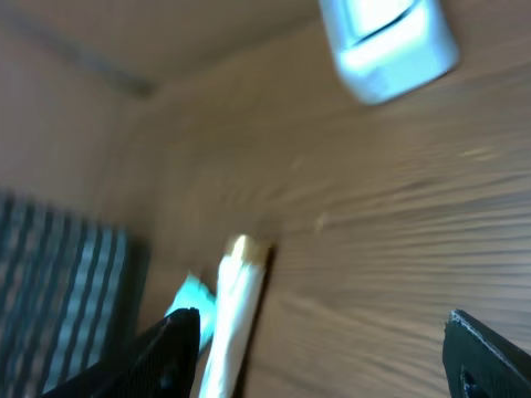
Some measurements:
Operator: What is the depth value of the white tube at pixel (240, 272)?
A) 68.7 cm
B) 38.6 cm
C) 122.1 cm
Robot: B
Operator: From the wrist camera, does the white tube at pixel (240, 272) show up left or right of the gripper?
A) right
B) left
Robot: B
